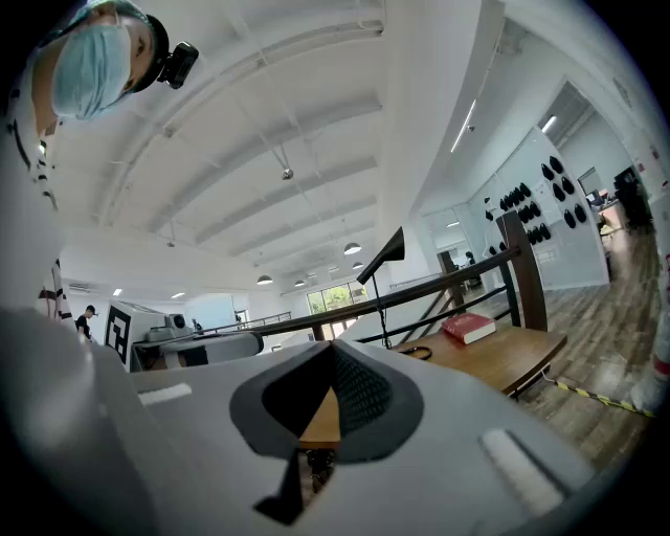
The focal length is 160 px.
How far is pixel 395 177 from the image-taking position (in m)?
2.744

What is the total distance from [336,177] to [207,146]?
2.657m

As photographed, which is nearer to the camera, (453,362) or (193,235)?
(453,362)

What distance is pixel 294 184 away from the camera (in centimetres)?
343.3

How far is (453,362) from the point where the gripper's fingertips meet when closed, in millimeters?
693

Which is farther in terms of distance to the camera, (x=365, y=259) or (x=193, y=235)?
(x=365, y=259)

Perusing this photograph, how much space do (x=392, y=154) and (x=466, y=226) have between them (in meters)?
2.608

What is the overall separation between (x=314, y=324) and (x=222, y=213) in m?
3.993

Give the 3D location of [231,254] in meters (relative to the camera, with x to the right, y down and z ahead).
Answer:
(-3.705, -0.329, 5.306)

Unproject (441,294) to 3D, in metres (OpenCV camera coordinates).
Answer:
(1.738, 0.491, 2.184)

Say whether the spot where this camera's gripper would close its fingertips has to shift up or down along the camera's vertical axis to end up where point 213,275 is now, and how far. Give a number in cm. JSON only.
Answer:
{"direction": "down", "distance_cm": 37.8}

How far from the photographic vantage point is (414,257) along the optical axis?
12.830ft

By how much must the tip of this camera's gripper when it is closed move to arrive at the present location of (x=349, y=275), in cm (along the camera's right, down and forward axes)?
(86.9, 54.0, 756.9)

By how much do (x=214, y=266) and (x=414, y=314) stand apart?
6.136m

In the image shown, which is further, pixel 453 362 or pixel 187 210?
pixel 187 210

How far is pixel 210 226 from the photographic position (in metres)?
3.736

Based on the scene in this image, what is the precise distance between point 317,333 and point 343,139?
10.693 feet

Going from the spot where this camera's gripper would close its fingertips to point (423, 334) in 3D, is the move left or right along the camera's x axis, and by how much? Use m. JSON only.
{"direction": "right", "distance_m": 1.423}

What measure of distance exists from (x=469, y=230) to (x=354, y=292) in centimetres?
522.8

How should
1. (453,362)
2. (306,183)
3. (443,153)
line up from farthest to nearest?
(306,183) > (443,153) > (453,362)

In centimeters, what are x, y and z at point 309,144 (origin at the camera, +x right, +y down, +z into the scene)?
(-40.3, -216.7, 246.7)

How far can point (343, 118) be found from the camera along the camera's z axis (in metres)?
2.043

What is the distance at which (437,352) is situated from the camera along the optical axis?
59.4 centimetres

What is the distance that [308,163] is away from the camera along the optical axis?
2955 millimetres

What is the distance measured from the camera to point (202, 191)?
2.402 meters

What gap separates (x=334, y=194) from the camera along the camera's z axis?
163.73 inches

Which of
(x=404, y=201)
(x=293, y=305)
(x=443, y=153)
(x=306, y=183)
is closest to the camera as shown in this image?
(x=443, y=153)
